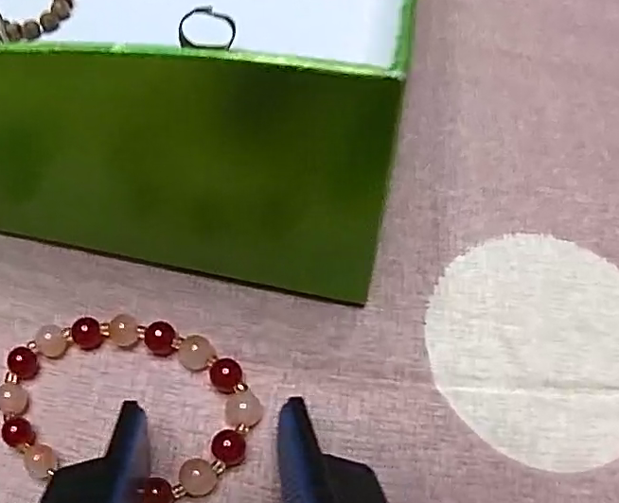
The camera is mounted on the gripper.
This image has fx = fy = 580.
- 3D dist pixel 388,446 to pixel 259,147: 7.4 cm
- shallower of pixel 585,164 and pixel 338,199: pixel 338,199
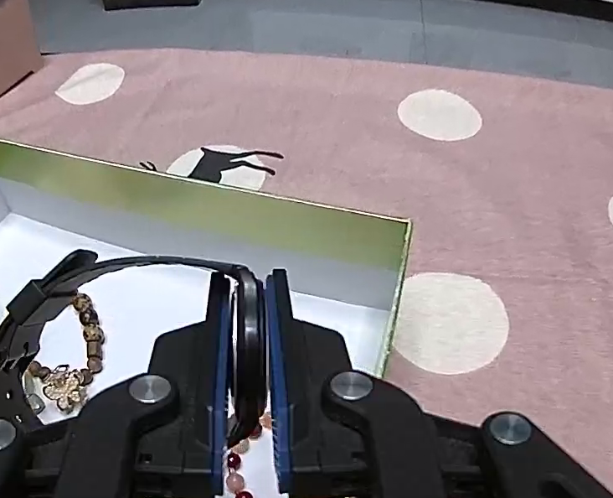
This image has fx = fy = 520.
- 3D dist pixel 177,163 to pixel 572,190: 30.4 cm
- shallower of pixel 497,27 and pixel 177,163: pixel 177,163
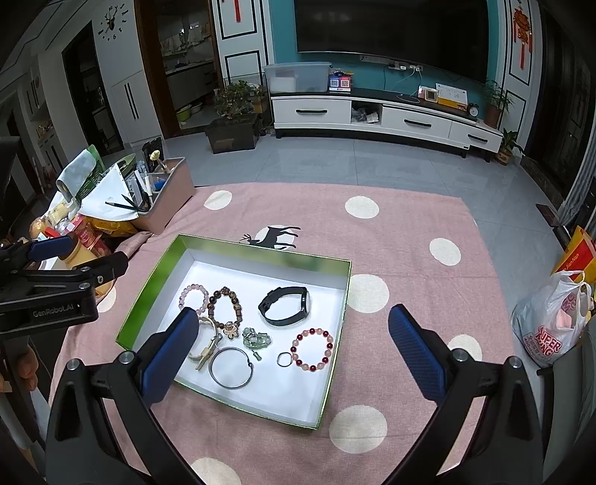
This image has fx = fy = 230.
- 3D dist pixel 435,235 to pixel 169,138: 282.3 cm
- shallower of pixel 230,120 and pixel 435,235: pixel 435,235
